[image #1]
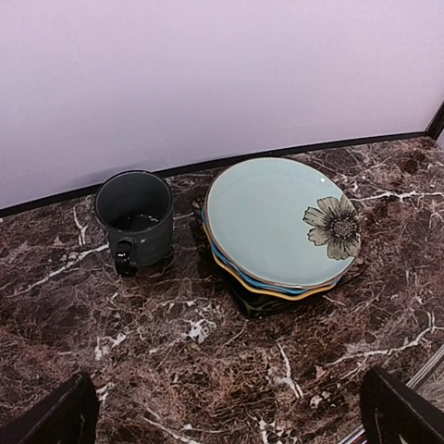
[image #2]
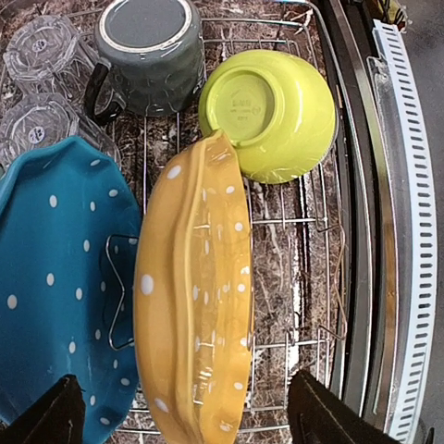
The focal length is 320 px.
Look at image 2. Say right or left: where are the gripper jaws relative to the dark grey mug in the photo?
Right
